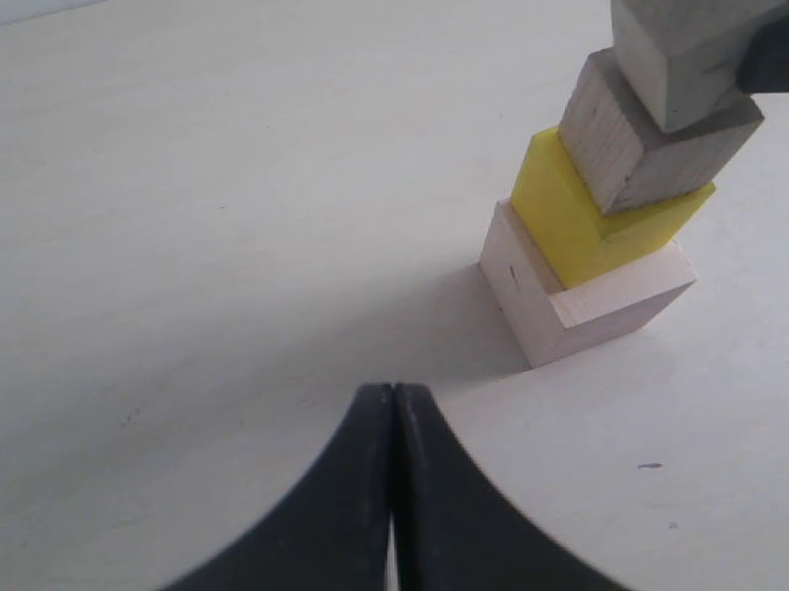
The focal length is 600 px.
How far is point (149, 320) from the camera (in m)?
0.391
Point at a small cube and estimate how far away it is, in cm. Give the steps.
Pixel: (634, 165)
Edge pixels: (564, 116), (719, 170)
Size in pixels = sqrt((719 - 564)**2 + (170 - 116)**2) = 164 px
Real size ~ 6.7 cm
Depth = focal length * real size / size in pixels = 600 * 6.7 / 164 = 24.5 cm
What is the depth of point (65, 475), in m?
0.350
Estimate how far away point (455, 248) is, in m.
0.415
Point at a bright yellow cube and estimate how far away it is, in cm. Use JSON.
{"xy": [584, 243], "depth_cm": 27.7}
